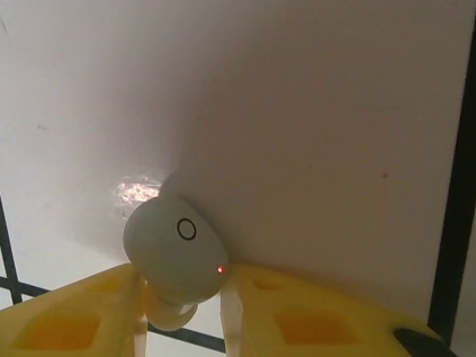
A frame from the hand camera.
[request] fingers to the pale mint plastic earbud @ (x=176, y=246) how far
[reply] Estimated at 1.3 cm.
